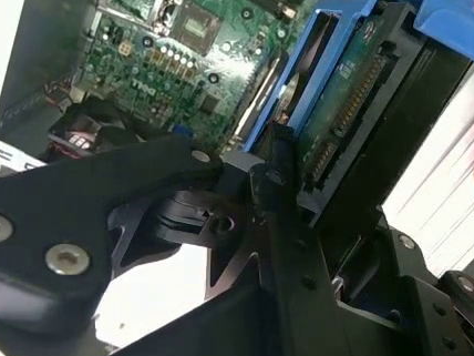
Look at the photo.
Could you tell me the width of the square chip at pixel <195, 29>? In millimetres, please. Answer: 40 mm
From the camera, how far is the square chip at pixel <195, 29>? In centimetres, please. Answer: Depth: 43.7 cm.
